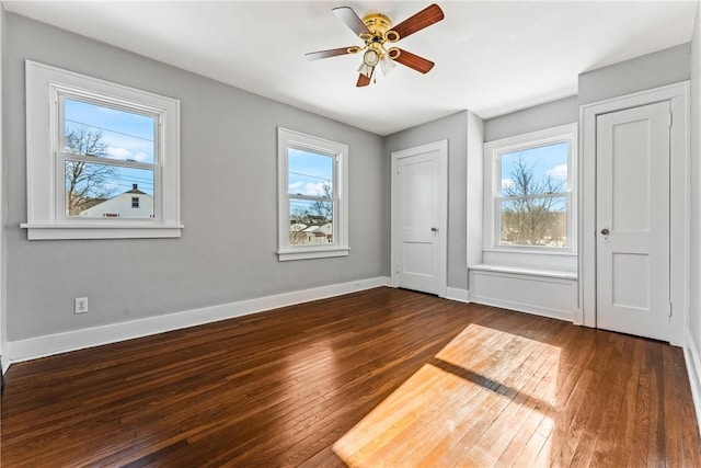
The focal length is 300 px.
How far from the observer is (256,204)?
3.59 meters

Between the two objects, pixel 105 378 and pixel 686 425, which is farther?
pixel 105 378

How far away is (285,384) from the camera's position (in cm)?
197

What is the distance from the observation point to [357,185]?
15.9 ft

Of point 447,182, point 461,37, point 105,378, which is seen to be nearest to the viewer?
point 105,378

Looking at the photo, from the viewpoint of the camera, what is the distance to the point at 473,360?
2.32 metres

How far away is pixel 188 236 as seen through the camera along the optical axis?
307cm

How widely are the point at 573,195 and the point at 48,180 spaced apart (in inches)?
204

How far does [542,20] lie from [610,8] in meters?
0.43

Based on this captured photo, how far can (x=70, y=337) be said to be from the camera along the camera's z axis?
245cm

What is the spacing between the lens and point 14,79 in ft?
7.30

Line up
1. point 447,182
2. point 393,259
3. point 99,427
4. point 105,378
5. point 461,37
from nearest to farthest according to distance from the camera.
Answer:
1. point 99,427
2. point 105,378
3. point 461,37
4. point 447,182
5. point 393,259

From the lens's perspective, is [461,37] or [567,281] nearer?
[461,37]

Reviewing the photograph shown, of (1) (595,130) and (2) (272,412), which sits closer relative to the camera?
(2) (272,412)

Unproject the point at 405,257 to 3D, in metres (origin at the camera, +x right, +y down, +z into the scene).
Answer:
(0.90, 0.38, 4.93)

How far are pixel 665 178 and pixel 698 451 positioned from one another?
7.37 ft

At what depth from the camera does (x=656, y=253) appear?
2670mm

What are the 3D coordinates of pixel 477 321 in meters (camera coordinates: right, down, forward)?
(1.36, 0.94, 3.24)

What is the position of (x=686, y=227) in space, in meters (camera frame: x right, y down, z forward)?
(2.79, -0.05, 2.51)

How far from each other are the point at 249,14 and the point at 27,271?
8.40 feet

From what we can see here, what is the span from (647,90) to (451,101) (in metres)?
1.81

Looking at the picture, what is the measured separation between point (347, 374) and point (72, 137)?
2911 millimetres

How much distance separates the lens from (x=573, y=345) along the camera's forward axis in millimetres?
2582
